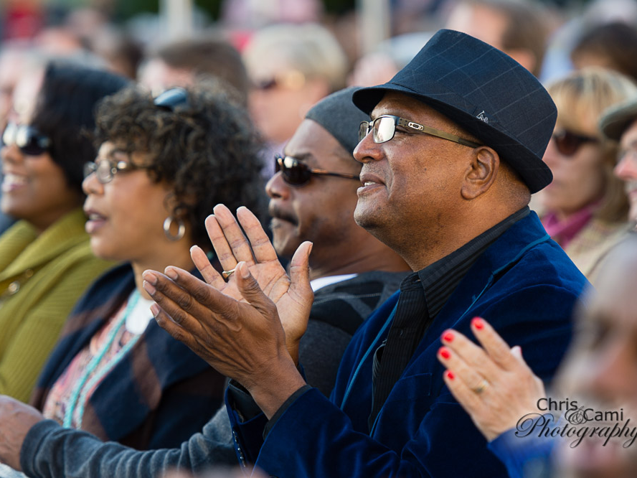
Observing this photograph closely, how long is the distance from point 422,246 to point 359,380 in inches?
16.0

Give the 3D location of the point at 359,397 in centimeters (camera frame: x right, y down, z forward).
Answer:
(11, 43, 463)

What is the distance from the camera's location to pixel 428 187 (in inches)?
181

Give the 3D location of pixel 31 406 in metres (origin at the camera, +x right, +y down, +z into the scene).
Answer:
(-1.11, 0.65, 6.63)

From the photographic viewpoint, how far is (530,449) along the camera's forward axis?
3194mm

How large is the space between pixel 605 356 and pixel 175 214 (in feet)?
15.0

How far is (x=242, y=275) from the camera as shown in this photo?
409 cm

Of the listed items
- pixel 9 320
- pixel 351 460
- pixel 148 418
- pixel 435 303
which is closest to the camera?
pixel 351 460

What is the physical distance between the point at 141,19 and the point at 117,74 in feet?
57.8

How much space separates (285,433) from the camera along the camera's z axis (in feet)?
13.1

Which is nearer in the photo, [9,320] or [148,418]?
[148,418]

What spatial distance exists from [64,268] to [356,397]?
371 centimetres

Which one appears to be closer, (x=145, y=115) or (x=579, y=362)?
(x=579, y=362)

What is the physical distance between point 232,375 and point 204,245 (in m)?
2.70

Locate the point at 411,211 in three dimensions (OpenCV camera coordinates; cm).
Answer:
(25, -7, 461)

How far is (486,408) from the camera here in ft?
10.2

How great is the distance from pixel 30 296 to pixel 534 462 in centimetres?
514

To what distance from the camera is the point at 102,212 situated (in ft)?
22.6

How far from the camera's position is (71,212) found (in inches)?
344

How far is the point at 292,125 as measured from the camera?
1226 cm

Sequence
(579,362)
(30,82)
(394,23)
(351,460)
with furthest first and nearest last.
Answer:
(394,23) → (30,82) → (351,460) → (579,362)

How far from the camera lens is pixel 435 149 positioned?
4.60 meters
